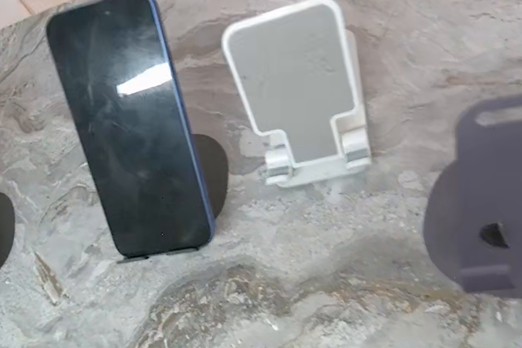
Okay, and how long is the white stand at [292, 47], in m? about 0.105 m
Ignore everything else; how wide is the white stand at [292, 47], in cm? about 6.8 cm
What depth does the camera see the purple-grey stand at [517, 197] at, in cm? about 21.9 cm
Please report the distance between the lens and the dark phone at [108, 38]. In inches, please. about 11.3 in
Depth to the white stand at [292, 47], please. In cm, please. about 27.4 cm
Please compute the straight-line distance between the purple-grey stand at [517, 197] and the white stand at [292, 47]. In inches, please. about 5.3 in
